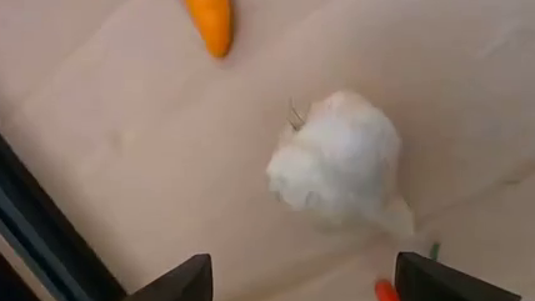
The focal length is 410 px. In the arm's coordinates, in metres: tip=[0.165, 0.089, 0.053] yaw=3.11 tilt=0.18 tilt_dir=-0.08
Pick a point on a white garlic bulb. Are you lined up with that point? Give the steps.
White garlic bulb: at (331, 169)
Spot straight below the gripper: (318, 199)
Offset right in the picture ≈ 0.005 m
Offset up in the picture ≈ 0.023 m
Picture right, in the arm's axes = (cos(yaw), sin(yaw)) = (cos(3.11), sin(3.11)) = (-1.000, 0.032)
Picture up, in the arm's axes = (-sin(yaw), cos(yaw)) = (-0.032, -1.000)
Move = offset right * picture right + offset up * picture up = 0.005 * (-1.000, 0.032) + 0.023 * (-0.032, -1.000) = (-0.006, -0.023) m
Goal = tip + move = (0.165, 0.089) + (-0.006, -0.023) = (0.159, 0.066) m
Length of the move = sqrt((-0.006)^2 + (-0.023)^2) = 0.024 m
Lined up (within 0.02 m)? 0.024 >= 0.02, so no
